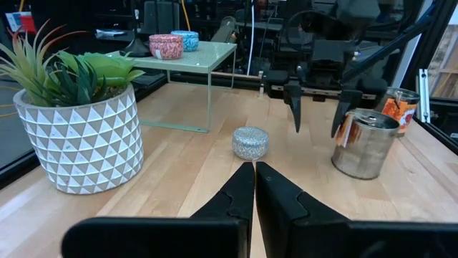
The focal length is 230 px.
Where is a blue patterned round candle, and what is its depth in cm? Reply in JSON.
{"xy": [250, 138], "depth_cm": 37.8}
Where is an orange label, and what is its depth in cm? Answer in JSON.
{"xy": [403, 113], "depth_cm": 46.1}
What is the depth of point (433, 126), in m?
0.548
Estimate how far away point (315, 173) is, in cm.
36.7
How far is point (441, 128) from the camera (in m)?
0.545
